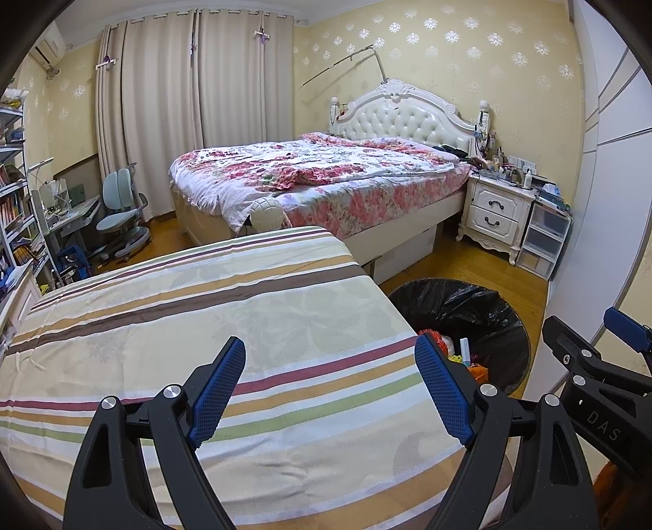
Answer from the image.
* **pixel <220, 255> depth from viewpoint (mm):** 404
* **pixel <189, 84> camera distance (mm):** 1802
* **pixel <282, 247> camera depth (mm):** 421
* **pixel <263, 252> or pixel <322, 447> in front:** pixel <322, 447>
